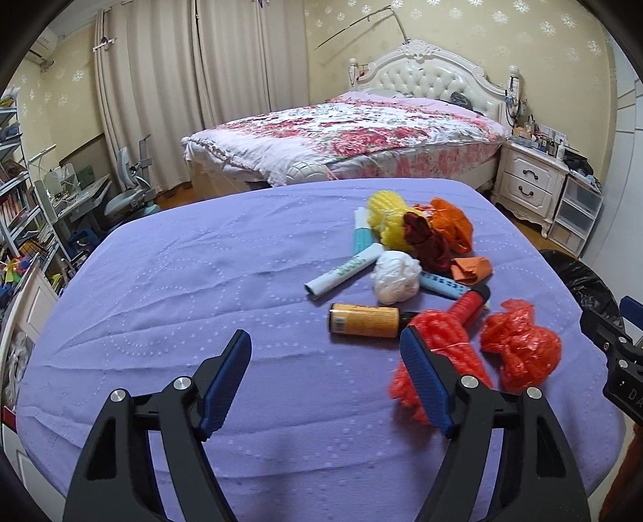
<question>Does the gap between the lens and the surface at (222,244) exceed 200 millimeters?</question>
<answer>yes</answer>
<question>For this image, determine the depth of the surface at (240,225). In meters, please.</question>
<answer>roughly 0.327 meters</answer>
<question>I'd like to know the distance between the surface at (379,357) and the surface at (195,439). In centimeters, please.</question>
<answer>roughly 14.3 centimeters</answer>
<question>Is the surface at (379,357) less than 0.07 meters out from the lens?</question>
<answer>no</answer>
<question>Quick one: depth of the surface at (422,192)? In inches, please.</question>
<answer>roughly 14.3 inches</answer>
